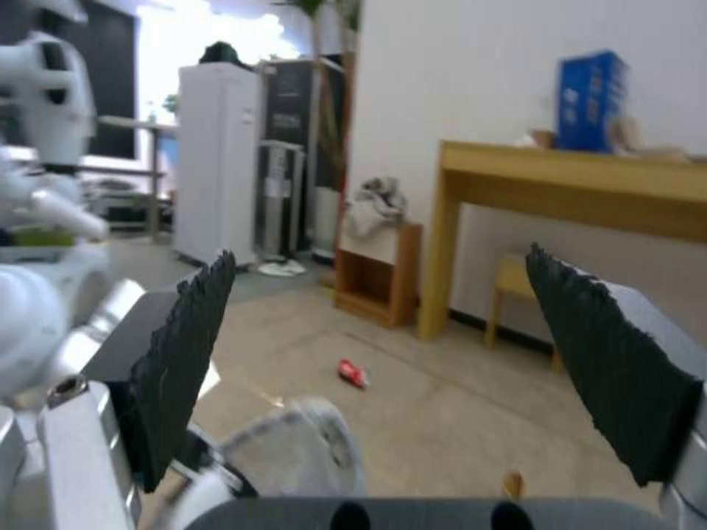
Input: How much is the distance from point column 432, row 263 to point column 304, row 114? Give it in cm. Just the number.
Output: 184.4
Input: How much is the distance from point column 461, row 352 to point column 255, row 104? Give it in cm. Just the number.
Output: 176.9
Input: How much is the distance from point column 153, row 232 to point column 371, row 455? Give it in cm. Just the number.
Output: 286.8
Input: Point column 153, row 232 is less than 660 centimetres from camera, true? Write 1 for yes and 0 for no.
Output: 1
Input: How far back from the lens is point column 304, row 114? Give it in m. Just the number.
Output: 3.189
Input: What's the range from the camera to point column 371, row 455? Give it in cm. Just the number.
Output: 107.8
